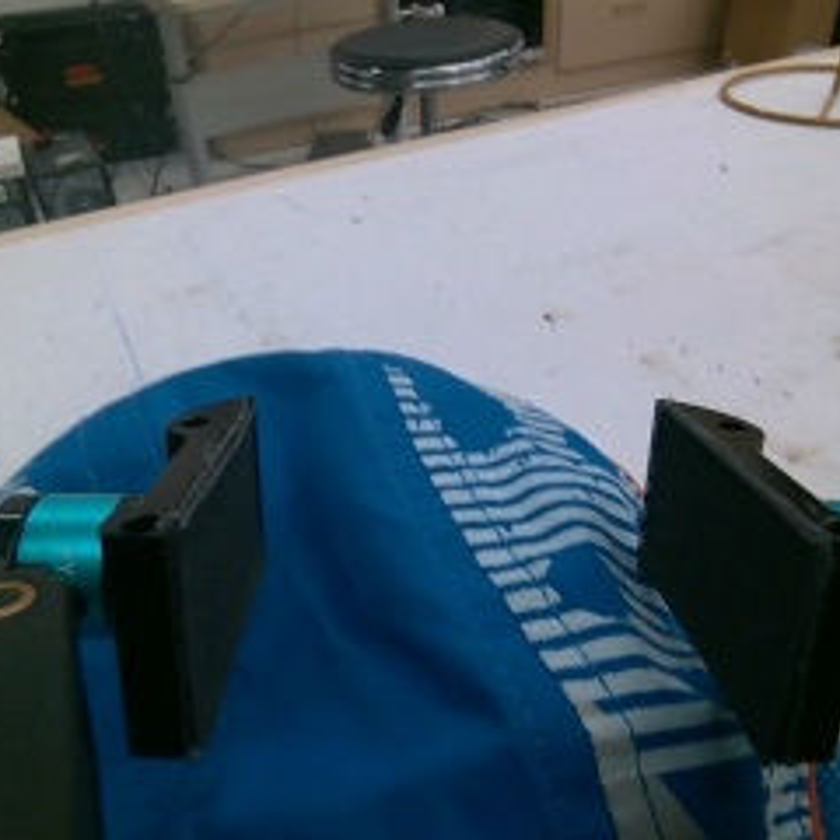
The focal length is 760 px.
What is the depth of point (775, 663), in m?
0.074
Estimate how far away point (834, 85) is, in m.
0.564
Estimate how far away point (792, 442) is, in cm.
25.4
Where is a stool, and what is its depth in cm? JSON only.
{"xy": [414, 57], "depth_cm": 113.7}
